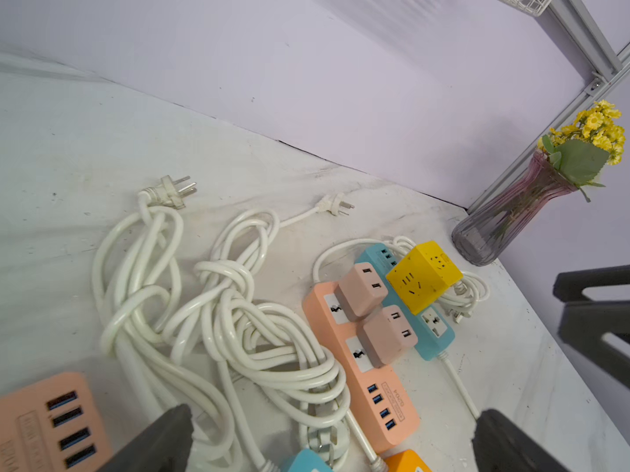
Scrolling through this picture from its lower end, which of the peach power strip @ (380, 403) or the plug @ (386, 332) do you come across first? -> The peach power strip
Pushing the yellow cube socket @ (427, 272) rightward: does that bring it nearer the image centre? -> No
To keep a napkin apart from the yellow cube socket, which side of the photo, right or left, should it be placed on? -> Left
